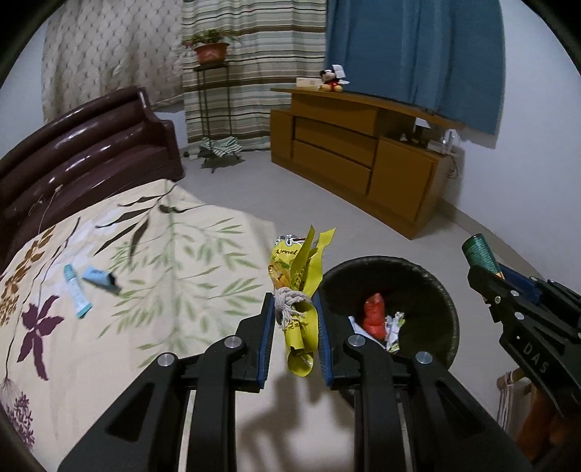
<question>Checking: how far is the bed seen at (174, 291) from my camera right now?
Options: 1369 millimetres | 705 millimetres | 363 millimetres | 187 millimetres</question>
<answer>187 millimetres</answer>
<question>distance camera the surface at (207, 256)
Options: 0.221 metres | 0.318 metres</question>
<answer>0.221 metres</answer>
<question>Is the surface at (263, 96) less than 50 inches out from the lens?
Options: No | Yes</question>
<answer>No</answer>
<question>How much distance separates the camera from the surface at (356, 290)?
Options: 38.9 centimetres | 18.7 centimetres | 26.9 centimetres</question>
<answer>38.9 centimetres</answer>
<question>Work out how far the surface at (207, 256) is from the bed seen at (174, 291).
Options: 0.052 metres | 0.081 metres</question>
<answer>0.052 metres</answer>
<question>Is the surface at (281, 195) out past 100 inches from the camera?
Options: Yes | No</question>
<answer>No</answer>
